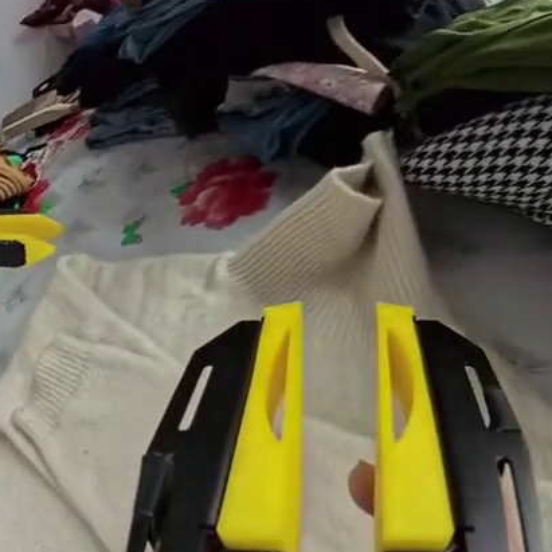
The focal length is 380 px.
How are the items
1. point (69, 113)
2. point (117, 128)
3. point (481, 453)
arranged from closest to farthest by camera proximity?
point (481, 453)
point (117, 128)
point (69, 113)

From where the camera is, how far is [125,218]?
1.748 ft

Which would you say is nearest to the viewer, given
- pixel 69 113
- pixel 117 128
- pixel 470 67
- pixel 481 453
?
pixel 481 453

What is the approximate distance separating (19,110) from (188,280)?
3.613ft

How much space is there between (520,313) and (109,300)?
1.351ft

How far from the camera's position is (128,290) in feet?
1.331

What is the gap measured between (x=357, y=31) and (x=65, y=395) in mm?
454

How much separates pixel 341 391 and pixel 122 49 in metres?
0.477

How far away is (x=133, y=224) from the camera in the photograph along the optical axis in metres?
0.514

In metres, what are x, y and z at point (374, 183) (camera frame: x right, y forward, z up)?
(0.074, 0.279, 0.072)

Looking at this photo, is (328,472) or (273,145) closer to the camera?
(328,472)

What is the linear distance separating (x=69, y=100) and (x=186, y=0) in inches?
30.46

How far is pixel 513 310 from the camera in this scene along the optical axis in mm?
267

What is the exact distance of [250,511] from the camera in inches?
2.37

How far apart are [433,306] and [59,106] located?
3.621 ft

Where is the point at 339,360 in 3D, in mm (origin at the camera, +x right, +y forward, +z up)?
(47, 276, -63)

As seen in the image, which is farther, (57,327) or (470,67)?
(57,327)

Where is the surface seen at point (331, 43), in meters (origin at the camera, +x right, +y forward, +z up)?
(0.049, 0.338, 0.233)

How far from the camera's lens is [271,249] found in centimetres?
33.5

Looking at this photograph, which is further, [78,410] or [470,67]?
[78,410]

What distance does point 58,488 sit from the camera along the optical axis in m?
0.276

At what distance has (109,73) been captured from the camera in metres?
0.608

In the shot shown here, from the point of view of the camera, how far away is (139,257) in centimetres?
46.4
